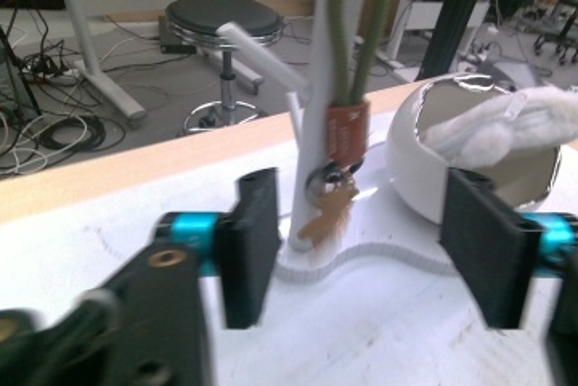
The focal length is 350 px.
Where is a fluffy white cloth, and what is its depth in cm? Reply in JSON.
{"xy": [535, 118], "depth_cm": 21.0}
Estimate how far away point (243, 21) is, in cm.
92.2
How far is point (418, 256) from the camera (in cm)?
27.3
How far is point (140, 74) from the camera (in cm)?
164.1
